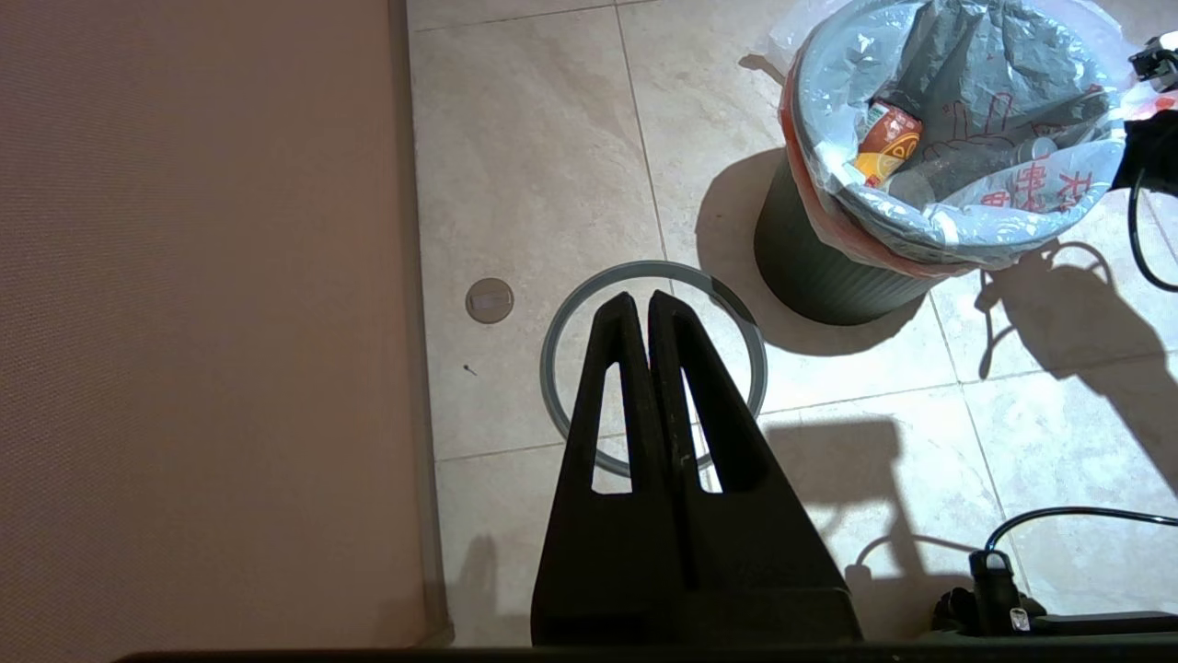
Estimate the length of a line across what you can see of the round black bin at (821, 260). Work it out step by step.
Real size ≈ 17.2 cm
Endpoints: (761, 213), (887, 312)
Size in the image = √((887 - 761)² + (312 - 213)²) = 160 px
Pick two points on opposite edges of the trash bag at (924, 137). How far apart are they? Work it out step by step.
Real size ≈ 25.7 cm
Endpoints: (787, 137), (1124, 137)
Size in the image = 1124 - 787 = 337 px
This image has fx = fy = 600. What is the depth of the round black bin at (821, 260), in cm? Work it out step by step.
Distance = focal length × real size / size in the image = 600 × 17.2 / 160 = 64.5 cm
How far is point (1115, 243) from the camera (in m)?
0.710
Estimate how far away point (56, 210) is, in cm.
24.1
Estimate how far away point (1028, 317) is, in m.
0.691
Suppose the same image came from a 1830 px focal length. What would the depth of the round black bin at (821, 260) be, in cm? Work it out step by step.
Distance = focal length × real size / size in the image = 1830 × 17.2 / 160 = 196.7 cm
